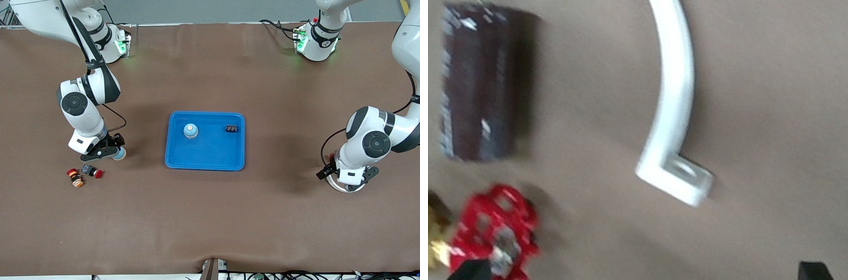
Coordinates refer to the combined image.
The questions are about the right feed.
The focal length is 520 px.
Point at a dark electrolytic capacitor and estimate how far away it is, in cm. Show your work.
Location: (484, 82)
Opposite edges: (484, 161), (490, 2)
Apparent size = √((490 − 484)² + (161 − 2)²) = 159 px
True size ≈ 6.3 cm
Depth = focal length × true size ÷ apparent size = 520 × 6.3 ÷ 159 = 20.6 cm
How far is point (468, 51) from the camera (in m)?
0.199
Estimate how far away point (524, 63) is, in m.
0.225
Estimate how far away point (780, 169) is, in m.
0.218
